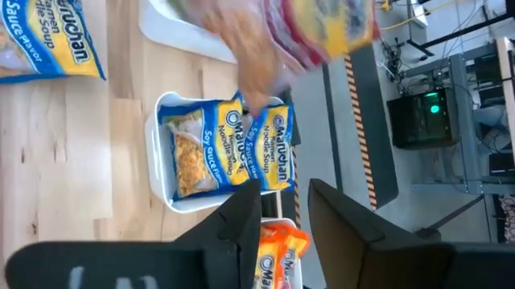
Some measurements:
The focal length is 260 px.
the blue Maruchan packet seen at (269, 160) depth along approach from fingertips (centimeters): 25.2
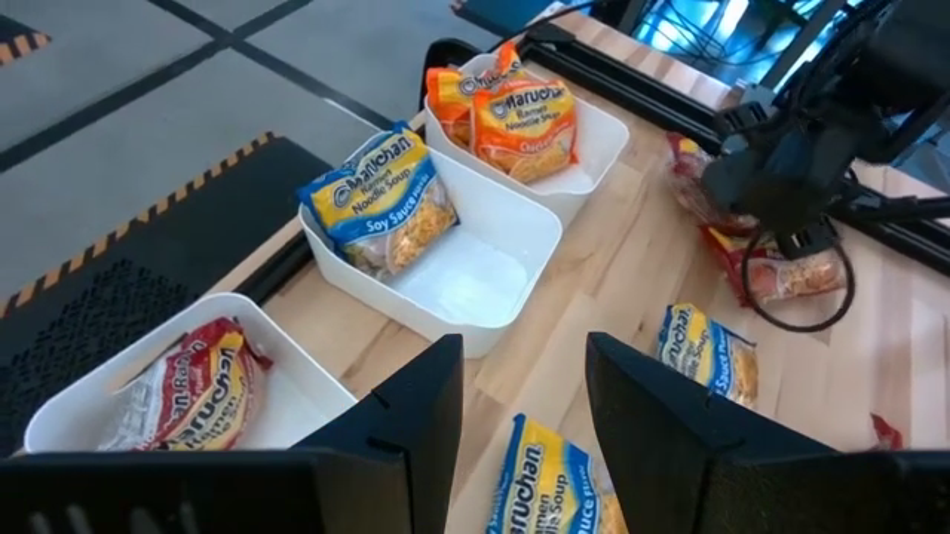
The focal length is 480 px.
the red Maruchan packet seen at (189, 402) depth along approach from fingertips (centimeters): 14.4
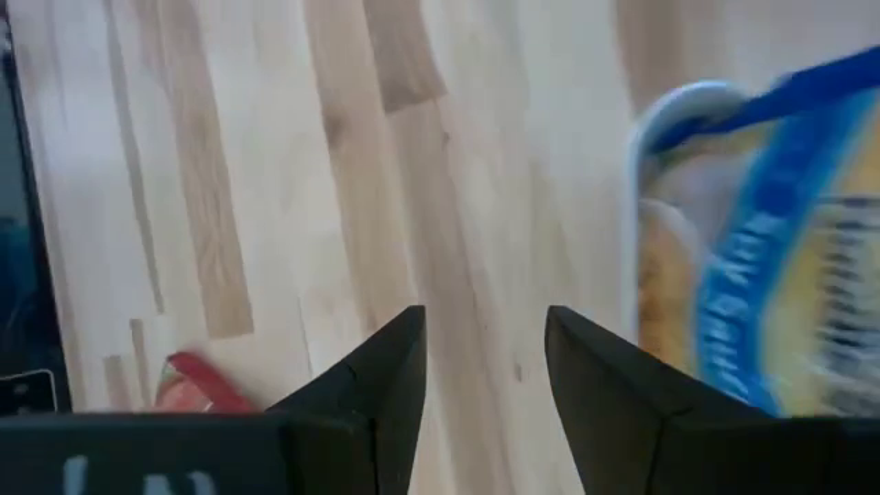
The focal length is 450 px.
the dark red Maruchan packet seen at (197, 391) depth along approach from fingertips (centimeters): 14.5
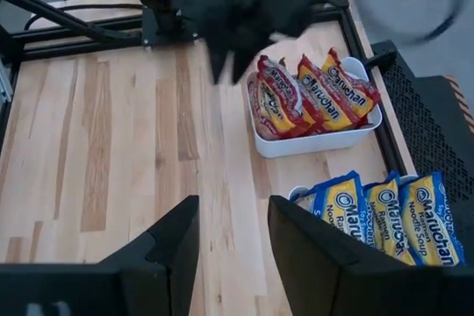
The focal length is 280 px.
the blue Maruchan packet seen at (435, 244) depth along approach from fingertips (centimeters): 19.2
